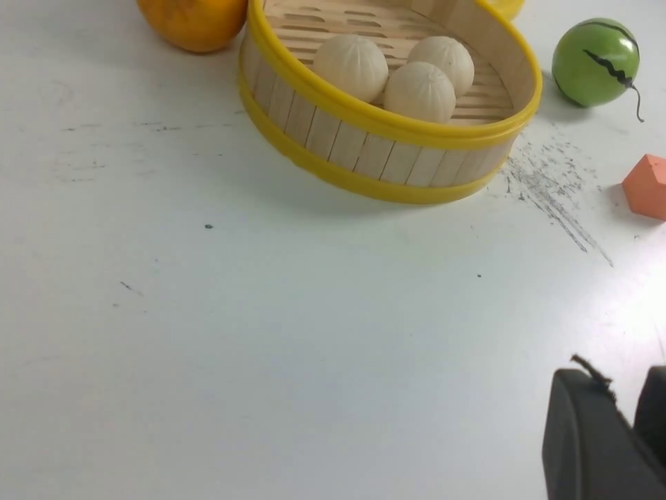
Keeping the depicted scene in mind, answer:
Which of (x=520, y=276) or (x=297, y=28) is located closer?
(x=520, y=276)

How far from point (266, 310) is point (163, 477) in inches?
4.12

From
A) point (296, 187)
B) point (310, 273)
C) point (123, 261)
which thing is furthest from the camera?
point (296, 187)

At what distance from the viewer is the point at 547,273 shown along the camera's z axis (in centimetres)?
43.7

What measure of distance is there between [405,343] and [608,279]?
181mm

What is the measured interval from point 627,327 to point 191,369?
0.294 metres

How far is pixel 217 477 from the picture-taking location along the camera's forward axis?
29.6cm

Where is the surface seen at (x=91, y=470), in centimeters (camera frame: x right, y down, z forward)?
(-10.6, 9.8, 28.6)

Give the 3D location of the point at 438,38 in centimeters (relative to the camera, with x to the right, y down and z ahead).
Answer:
(8.0, -16.0, 47.3)

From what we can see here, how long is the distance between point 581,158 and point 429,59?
17.4cm

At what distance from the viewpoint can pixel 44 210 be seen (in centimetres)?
36.5

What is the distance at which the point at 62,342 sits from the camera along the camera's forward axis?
0.320 metres

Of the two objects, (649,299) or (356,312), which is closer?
(356,312)

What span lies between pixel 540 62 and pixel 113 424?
0.523 metres

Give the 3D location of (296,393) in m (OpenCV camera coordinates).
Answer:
(-0.019, 0.076, 0.332)

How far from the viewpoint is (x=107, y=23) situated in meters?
0.482

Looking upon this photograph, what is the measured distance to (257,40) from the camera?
0.422 meters

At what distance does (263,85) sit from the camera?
1.414 ft

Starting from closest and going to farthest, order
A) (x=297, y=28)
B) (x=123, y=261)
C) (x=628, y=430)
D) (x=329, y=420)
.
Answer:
(x=628, y=430)
(x=329, y=420)
(x=123, y=261)
(x=297, y=28)

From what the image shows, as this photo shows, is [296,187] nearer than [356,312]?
No

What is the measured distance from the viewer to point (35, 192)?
37.1cm

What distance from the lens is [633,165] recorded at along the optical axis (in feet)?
1.810

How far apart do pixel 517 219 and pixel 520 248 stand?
3.0 centimetres
